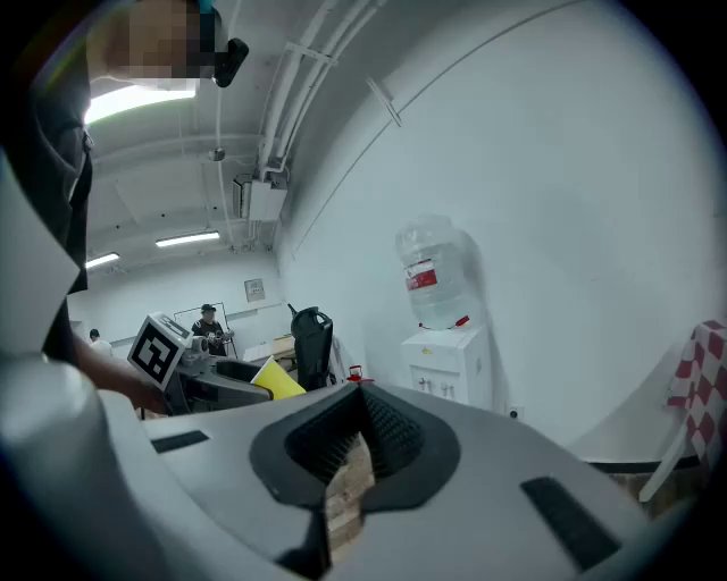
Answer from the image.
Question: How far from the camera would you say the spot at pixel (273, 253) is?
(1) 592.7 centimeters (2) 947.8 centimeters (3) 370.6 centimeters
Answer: 3

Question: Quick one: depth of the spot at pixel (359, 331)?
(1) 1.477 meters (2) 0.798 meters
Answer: 1

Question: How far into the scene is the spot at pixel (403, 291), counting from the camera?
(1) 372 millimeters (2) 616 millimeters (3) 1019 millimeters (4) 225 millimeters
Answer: 3

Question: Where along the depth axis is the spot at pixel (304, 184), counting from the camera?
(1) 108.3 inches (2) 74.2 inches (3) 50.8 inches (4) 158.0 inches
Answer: 2

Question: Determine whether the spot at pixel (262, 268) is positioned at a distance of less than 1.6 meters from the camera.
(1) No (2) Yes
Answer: 1

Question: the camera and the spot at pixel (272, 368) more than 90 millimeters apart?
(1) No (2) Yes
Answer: 2

